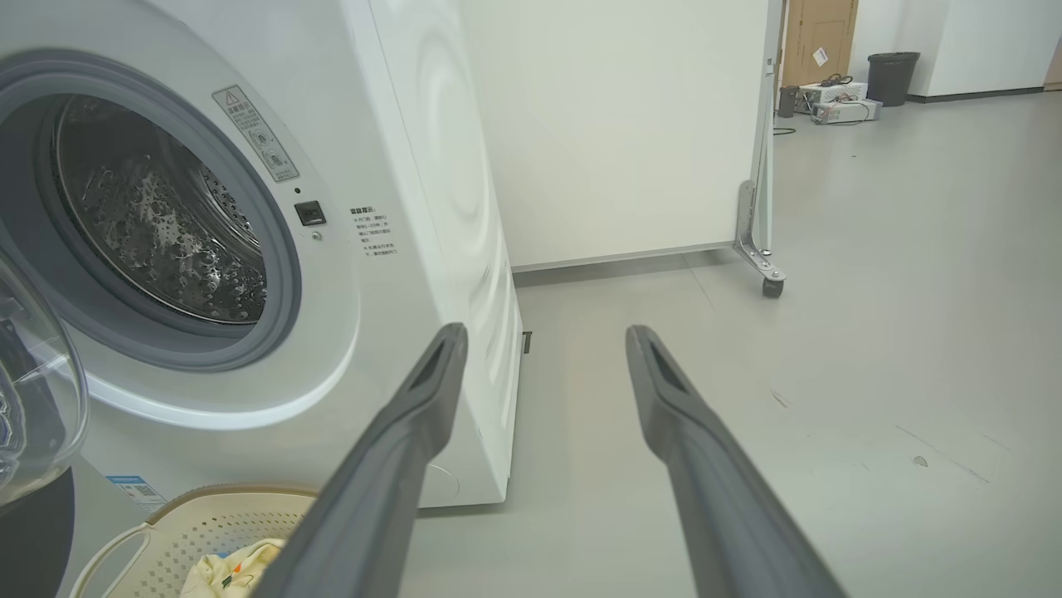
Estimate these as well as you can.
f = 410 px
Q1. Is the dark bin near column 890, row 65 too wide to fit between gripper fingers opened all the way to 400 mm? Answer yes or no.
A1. No

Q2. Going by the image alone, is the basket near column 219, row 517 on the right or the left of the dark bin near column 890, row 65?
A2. Left

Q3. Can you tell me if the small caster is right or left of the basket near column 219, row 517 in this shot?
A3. Right

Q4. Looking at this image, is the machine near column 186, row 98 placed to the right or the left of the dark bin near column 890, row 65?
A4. Left

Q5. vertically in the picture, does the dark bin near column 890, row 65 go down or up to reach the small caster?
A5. Down

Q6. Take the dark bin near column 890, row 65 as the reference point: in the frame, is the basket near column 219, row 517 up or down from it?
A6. Down

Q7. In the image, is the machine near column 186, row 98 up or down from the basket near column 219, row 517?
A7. Up

